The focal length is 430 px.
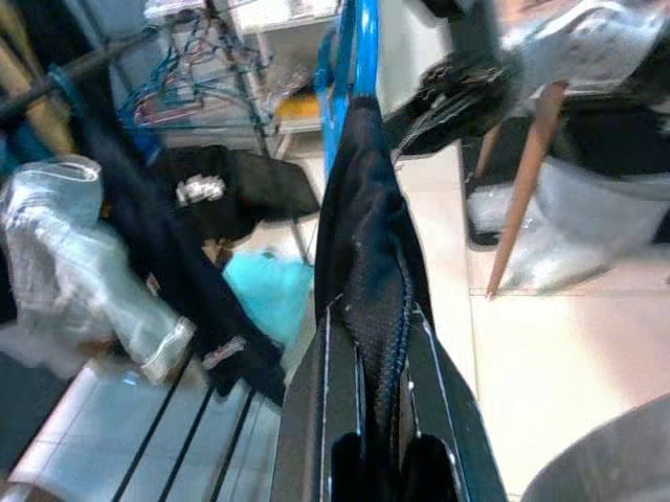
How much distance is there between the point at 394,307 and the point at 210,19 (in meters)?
0.846

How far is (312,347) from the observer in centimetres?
8.2

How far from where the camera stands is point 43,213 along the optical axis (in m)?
0.452

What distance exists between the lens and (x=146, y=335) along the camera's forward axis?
453 millimetres

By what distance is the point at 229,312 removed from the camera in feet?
2.054

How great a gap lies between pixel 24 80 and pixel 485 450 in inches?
27.21

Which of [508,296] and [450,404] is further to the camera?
[508,296]

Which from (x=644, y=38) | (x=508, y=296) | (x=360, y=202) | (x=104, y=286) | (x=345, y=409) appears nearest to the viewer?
(x=345, y=409)

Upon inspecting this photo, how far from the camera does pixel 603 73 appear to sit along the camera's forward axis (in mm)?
295

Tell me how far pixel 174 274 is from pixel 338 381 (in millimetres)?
570

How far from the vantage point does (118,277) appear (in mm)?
473

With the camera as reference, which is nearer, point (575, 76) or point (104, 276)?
point (575, 76)

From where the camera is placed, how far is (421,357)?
2.92 inches

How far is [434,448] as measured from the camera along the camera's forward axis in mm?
64

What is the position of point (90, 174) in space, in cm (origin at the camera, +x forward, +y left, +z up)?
(51.6, 30.0, 8.7)

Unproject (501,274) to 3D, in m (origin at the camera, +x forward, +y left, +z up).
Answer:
(1.166, -0.454, -0.080)

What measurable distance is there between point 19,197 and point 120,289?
144 mm

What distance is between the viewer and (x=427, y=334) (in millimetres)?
79

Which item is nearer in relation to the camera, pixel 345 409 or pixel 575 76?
pixel 345 409

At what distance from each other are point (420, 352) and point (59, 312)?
1.875 ft

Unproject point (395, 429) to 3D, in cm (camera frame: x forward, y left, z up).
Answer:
(7.0, -1.0, -3.1)

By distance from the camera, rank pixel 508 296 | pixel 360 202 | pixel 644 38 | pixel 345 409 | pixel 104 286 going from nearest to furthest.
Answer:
pixel 345 409 < pixel 360 202 < pixel 644 38 < pixel 104 286 < pixel 508 296
